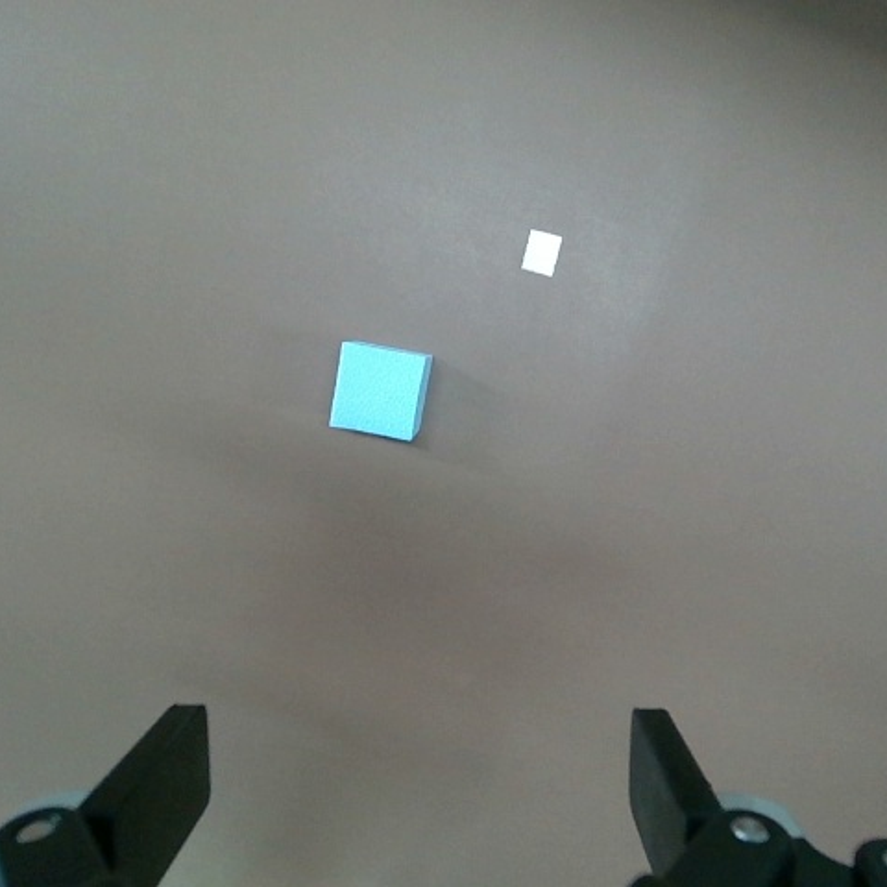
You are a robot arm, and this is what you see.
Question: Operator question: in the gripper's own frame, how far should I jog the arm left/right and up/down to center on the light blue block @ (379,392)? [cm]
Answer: left by 5.1 centimeters; up by 7.3 centimeters

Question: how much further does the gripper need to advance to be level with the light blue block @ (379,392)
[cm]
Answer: 34.2 centimeters

